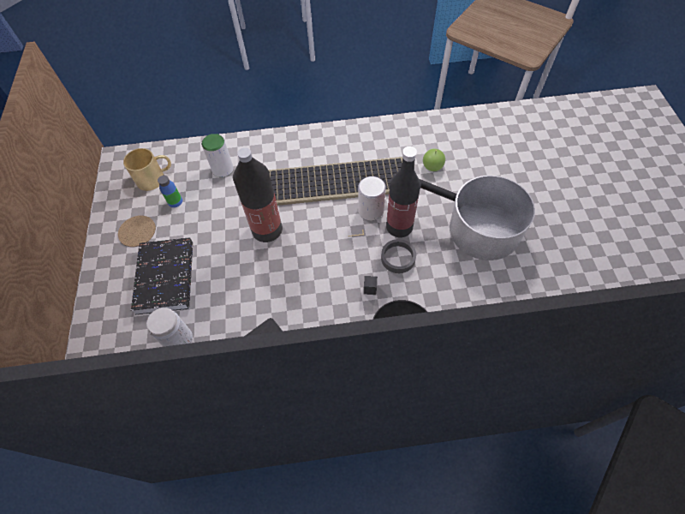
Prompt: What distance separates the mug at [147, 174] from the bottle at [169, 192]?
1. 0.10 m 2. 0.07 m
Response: 1

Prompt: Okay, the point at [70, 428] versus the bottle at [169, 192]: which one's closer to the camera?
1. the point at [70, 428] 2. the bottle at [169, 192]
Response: 1

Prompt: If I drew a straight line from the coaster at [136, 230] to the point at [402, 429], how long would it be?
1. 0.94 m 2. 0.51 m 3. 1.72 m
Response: 1

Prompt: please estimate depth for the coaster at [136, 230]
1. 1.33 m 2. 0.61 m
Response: 1

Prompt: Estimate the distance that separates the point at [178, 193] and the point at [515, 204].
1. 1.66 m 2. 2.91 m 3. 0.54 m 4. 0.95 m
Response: 4

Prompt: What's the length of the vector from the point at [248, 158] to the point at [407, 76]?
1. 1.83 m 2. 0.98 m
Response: 1

